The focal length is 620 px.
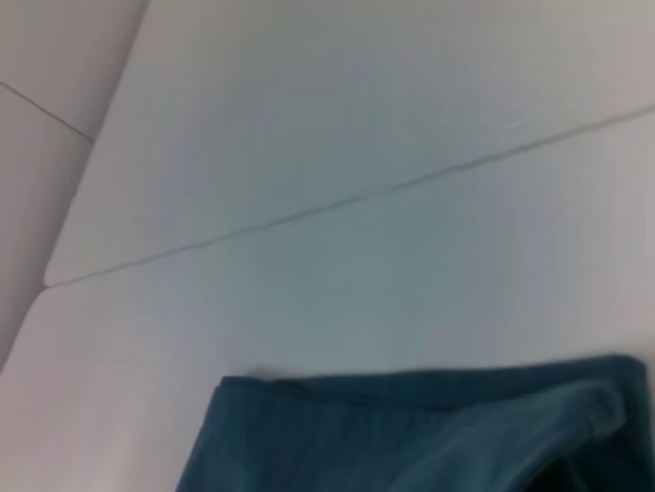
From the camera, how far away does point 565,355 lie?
271 millimetres

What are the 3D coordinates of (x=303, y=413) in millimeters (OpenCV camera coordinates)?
(-16, 90, 339)

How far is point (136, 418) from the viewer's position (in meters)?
0.463

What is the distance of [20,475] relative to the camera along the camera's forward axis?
0.538m

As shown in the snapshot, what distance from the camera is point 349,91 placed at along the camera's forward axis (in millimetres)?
475

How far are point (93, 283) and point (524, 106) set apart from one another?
17.86 inches

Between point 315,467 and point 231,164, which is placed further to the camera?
point 231,164

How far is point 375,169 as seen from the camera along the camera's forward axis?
0.413 meters

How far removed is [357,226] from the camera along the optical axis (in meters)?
0.399

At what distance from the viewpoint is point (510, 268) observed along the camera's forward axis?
30.9 cm

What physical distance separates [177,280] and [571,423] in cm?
36.4

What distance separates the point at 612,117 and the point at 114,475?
0.398m

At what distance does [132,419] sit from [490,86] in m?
0.344

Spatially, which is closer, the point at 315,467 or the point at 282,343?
the point at 315,467

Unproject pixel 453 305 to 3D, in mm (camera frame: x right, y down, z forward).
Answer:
(62, 30, 321)

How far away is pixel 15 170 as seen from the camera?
0.757 metres

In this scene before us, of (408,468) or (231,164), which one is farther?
(231,164)
